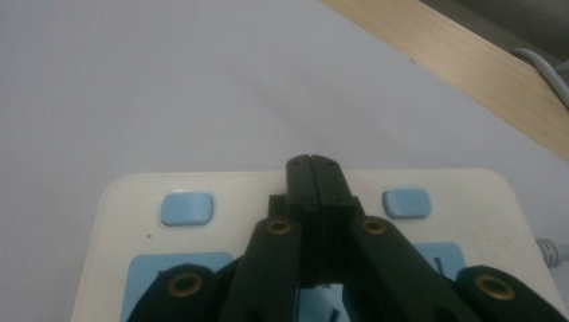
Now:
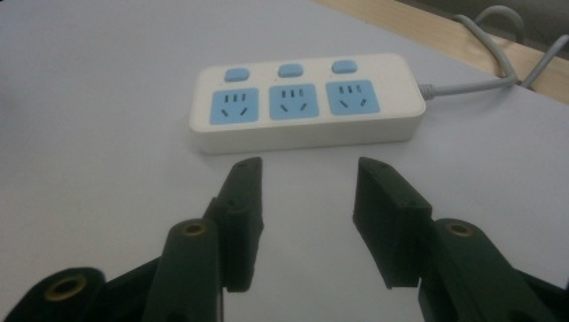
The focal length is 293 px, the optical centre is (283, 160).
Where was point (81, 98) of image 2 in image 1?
out of view
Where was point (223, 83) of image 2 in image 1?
[156, 233]
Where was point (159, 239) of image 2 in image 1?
out of view
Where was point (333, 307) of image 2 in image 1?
out of view
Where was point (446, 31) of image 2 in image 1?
[513, 79]
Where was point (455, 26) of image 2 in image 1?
[524, 70]
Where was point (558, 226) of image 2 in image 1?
out of view
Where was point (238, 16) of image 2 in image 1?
[200, 22]
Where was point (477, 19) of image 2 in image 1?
[559, 66]
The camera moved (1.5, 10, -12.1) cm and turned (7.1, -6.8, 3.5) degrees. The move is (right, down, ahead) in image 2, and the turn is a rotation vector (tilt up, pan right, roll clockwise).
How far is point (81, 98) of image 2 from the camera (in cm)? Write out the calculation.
In image 1: out of view, so can't triangulate
Depth ≈ 26.8 cm
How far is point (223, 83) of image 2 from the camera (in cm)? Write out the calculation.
In image 1: (156, 233)
Lens distortion: small
Corrected for the turn = (156, 233) rotated by (-7.1, 6.8, -3.5) degrees = (197, 276)
Shift in y = 276 - 83 = 193 px
Pixels from centre = 276 - 160 = 116 px
Depth = (focal length · move down - pixels from centre · move ahead) / shift = (293 · 10 - 116 · (-12.1)) / 193 = (2930 - (-1403.6)) / 193 = 4333.6 / 193 = 22.5 cm
